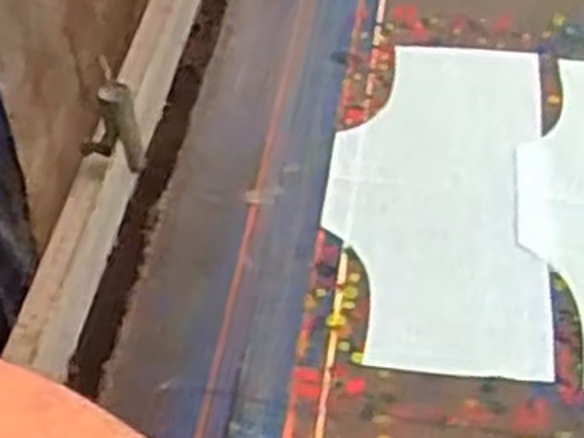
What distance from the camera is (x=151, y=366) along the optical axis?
1.929 ft

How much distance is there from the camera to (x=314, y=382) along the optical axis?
1.876 feet

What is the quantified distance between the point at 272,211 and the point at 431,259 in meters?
0.108

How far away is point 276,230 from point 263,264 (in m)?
0.030

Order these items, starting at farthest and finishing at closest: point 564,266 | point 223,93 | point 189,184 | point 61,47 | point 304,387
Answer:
point 61,47, point 223,93, point 189,184, point 564,266, point 304,387

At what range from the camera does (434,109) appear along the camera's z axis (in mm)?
737

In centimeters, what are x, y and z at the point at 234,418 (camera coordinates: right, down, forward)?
(-3.1, 10.6, 55.8)

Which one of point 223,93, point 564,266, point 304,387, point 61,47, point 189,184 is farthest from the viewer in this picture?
point 61,47

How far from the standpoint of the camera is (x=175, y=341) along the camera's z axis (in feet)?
1.979

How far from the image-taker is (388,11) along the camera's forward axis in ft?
2.681

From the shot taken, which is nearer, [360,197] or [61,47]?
[360,197]

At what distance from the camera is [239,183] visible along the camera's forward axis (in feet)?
2.256

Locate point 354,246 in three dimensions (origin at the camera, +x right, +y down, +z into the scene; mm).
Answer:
(38, 17, 638)

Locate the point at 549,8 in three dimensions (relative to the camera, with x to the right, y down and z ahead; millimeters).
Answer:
(206, -168, 831)

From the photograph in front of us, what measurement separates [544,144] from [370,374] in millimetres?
234

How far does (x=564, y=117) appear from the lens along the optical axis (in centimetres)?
72.9

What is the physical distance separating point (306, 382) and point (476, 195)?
0.593 ft

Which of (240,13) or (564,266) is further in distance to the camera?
(240,13)

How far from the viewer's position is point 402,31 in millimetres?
811

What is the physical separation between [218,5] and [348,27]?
113 millimetres

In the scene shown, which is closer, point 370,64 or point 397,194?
point 397,194

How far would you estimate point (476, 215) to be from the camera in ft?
2.154

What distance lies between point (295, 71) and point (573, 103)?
20.2cm
